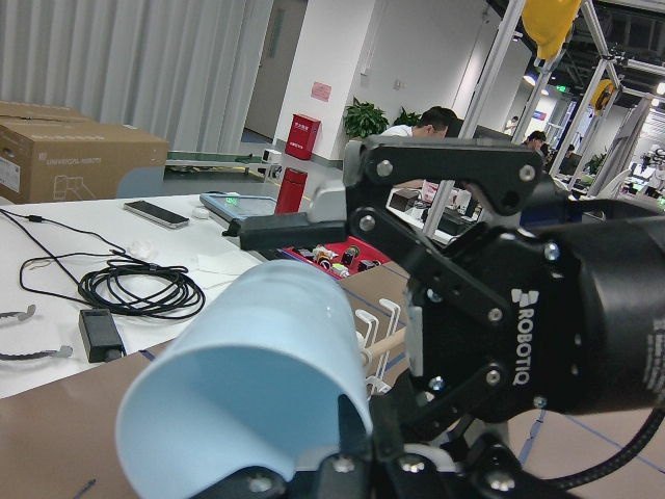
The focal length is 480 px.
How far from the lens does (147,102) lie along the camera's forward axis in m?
3.858

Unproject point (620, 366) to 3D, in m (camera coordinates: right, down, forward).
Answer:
(0.094, 0.038, 0.158)

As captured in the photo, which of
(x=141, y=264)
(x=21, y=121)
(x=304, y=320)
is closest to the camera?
(x=304, y=320)

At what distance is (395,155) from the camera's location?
157 millimetres

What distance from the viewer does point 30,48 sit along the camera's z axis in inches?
120.46

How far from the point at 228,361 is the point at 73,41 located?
380.9 cm

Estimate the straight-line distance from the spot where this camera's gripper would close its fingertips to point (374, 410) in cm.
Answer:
1.8

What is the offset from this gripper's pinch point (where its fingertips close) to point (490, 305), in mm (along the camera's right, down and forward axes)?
(43, -38, 12)

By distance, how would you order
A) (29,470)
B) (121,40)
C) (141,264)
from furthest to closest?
(121,40), (141,264), (29,470)

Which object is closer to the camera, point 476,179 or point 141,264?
point 476,179

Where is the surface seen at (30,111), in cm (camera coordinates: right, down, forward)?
(-185.8, -85.3, 293.1)

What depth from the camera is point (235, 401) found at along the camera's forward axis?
171mm

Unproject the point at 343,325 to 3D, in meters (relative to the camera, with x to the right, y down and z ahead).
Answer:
(0.003, 0.026, 0.168)

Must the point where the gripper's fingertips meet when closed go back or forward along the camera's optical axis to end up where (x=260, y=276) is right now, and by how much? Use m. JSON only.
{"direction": "forward", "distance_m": 0.021}

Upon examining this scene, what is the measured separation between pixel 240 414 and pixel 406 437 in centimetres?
6.6

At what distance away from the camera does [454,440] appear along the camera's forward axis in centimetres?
21.4

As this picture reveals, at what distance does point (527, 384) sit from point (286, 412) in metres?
0.093

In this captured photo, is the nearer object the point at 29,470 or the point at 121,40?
the point at 29,470

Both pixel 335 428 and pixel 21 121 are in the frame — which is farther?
pixel 21 121

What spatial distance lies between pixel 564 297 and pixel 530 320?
16 mm

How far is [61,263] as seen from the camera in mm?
950

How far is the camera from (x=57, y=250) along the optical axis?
997 millimetres

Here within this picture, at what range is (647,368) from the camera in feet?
0.520

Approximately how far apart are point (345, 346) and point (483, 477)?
5.9 centimetres

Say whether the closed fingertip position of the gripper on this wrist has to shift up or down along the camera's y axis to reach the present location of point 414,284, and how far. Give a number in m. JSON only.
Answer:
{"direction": "up", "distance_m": 0.045}

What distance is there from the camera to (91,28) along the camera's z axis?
10.833 feet

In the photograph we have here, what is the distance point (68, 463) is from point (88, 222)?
804 mm
